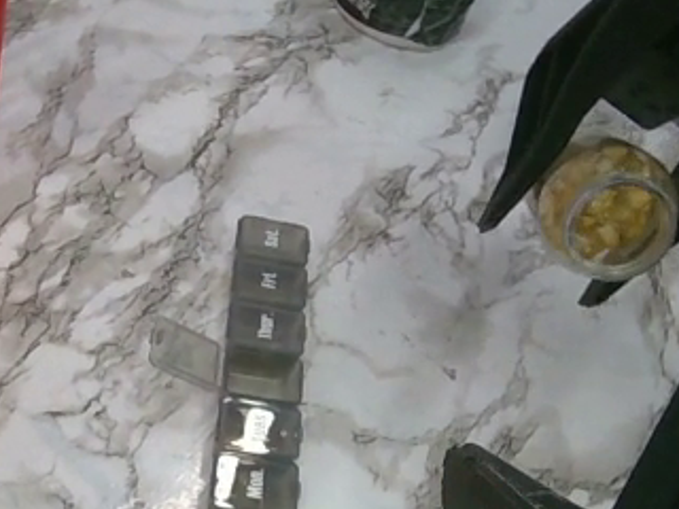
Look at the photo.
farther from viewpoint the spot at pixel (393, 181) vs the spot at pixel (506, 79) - The spot at pixel (506, 79).
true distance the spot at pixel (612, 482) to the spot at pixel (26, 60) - 421 millimetres.
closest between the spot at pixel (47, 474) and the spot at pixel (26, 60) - The spot at pixel (47, 474).
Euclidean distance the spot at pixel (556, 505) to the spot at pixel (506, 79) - 558 millimetres.
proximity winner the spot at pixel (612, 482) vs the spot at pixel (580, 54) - The spot at pixel (580, 54).
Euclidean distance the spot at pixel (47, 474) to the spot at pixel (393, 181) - 286 millimetres.
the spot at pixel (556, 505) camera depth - 113 millimetres.
